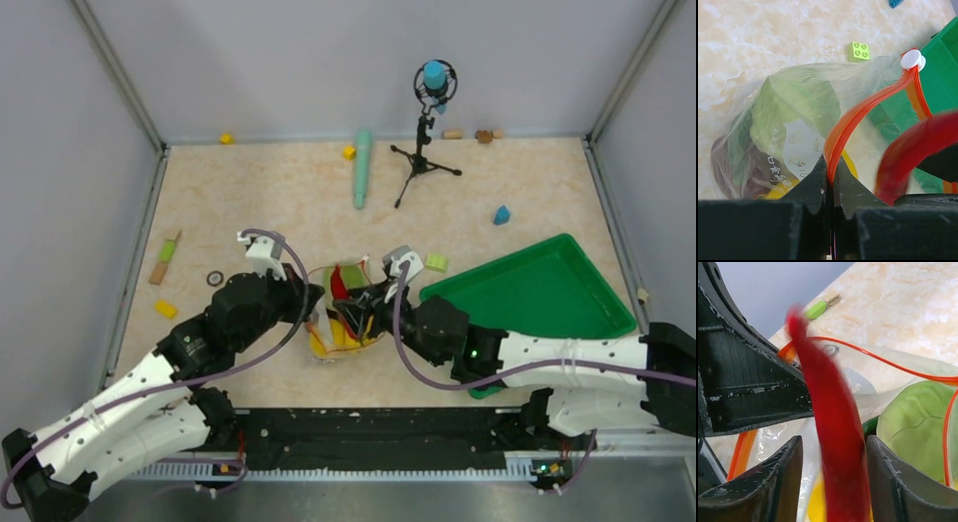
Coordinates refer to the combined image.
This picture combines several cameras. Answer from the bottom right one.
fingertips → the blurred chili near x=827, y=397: 3.2cm.
